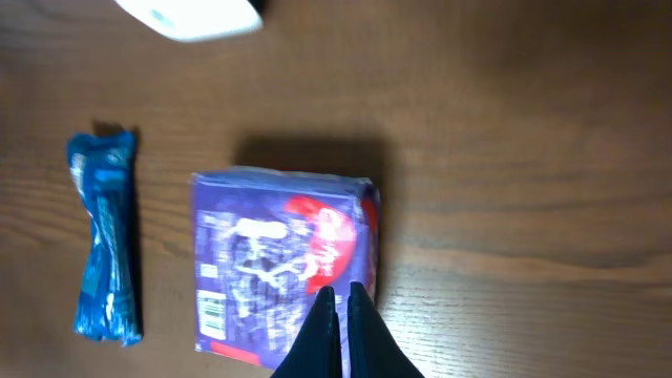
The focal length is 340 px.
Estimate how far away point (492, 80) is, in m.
0.209
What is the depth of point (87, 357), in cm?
35.0
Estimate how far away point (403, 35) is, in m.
0.223
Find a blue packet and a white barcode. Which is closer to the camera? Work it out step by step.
Blue packet: pixel (99, 155), depth ≈ 28.3 cm
White barcode: pixel (211, 303), depth ≈ 22.4 cm
Comparison: 22.4 < 28.3
Closer to the camera: white barcode
